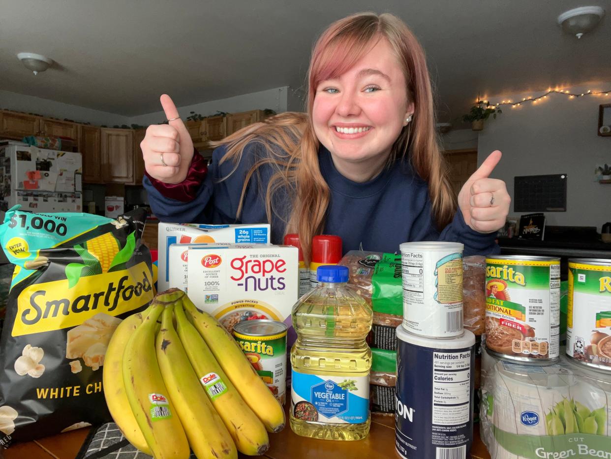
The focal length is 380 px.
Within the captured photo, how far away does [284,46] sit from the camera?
340 centimetres

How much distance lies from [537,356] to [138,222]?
654 mm

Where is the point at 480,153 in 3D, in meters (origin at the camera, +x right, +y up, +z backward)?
(2.25, 0.97, -4.92)

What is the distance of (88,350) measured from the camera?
56 centimetres

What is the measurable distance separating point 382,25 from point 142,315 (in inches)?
33.3

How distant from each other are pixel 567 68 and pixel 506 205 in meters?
3.95

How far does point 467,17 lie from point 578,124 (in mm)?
2379

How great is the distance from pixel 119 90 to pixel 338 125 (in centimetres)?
470

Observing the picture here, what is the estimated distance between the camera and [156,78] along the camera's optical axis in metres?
4.27

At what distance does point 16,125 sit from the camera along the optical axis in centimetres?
460

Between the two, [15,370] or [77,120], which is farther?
[77,120]

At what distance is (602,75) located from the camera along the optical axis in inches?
153

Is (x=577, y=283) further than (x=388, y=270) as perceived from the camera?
No

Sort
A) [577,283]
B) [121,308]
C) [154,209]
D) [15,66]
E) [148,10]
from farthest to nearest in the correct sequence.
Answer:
[15,66] → [148,10] → [154,209] → [121,308] → [577,283]

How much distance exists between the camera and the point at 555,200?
4.39 metres

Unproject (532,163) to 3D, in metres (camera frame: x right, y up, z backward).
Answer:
(2.70, 0.78, -4.55)

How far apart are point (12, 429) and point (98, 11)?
319 centimetres

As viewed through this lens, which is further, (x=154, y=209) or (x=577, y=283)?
(x=154, y=209)

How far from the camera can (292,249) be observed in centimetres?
70

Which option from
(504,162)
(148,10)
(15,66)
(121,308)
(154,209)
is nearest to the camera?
(121,308)

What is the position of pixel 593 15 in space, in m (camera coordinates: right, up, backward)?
(2.00, 1.49, -2.65)

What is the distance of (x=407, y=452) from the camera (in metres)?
0.50

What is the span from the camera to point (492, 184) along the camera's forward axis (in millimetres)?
727
